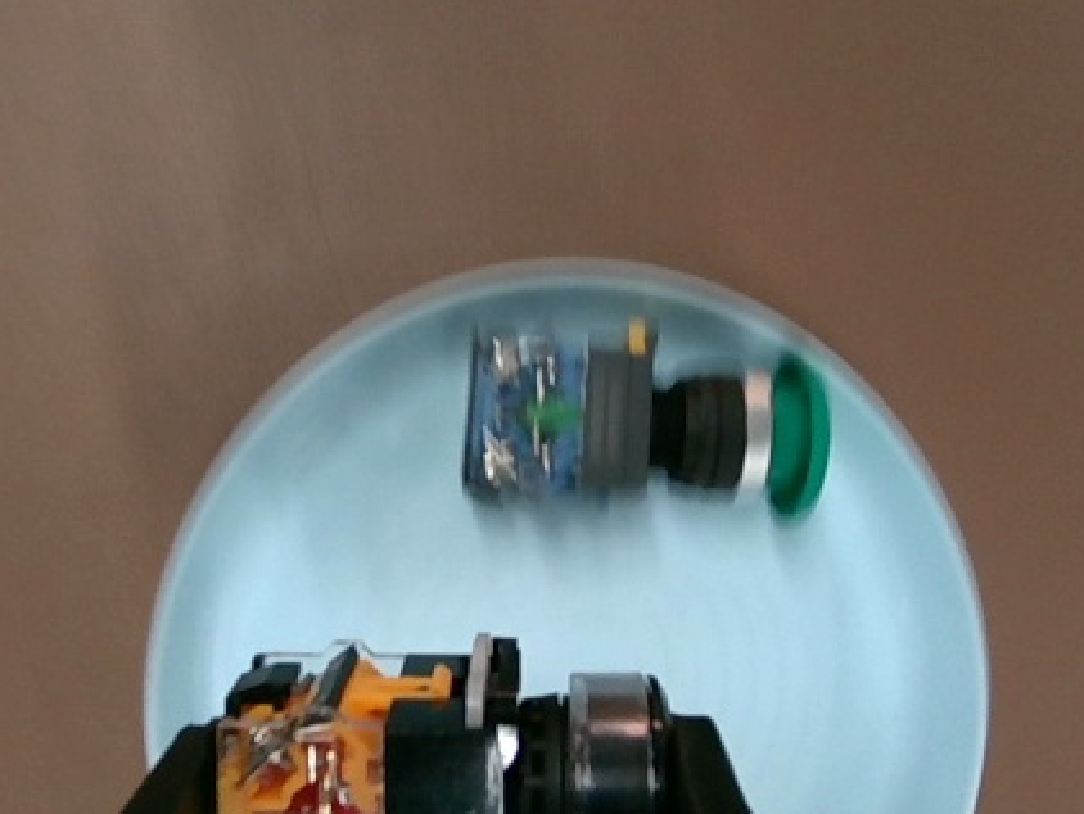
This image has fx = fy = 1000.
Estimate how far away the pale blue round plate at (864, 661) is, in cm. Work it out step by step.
True size ≈ 17.6 cm
Edge pixels: (208, 477), (979, 619)
Apparent size = √((979 − 208)² + (619 − 477)²) = 784 px
Distance = focal length × true size ÷ apparent size = 1000 × 17.6 ÷ 784 = 22.4 cm
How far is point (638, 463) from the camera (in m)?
0.21
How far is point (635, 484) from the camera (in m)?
0.21
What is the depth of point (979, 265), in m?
0.26
